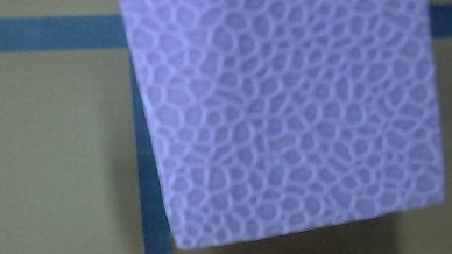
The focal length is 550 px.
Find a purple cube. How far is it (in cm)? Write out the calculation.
Pixel: (284, 80)
Opposite edges: (143, 108), (431, 53)
Size in the image = √((431 - 143)² + (108 - 53)²) = 293 px
Actual size ≈ 5.8 cm
Depth = focal length × actual size / size in the image = 550 × 5.8 / 293 = 10.9 cm
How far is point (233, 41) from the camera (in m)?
0.107
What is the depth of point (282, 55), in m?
0.108
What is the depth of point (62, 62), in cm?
16.9
